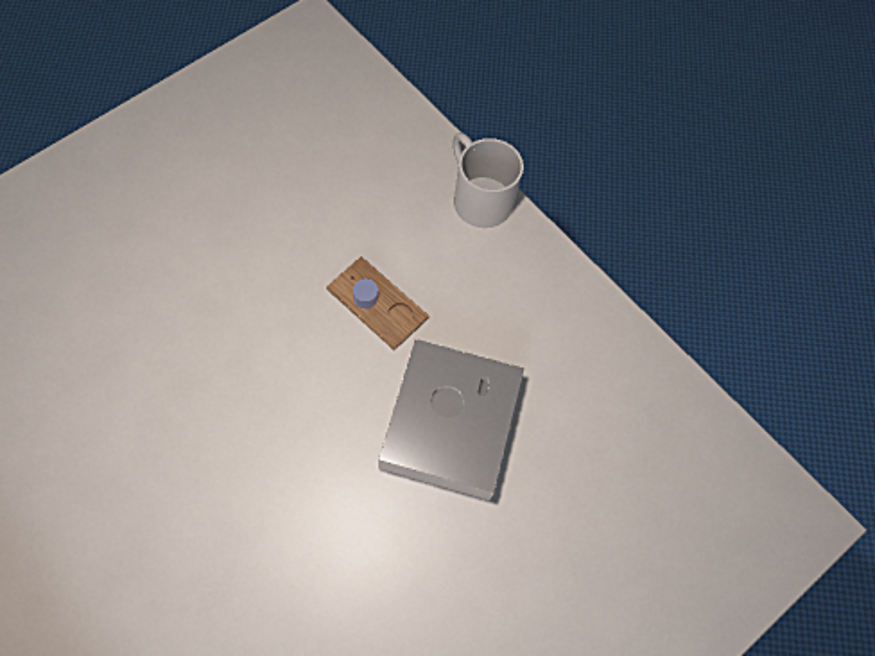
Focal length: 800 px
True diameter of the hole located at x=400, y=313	2.9 cm
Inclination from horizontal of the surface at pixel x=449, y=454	0°
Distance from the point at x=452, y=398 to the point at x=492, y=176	31.0 cm
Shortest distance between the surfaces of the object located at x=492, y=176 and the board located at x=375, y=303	12.7 cm
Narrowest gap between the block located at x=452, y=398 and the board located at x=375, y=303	1.7 cm
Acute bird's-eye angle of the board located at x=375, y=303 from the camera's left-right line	43°
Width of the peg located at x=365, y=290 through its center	2.9 cm
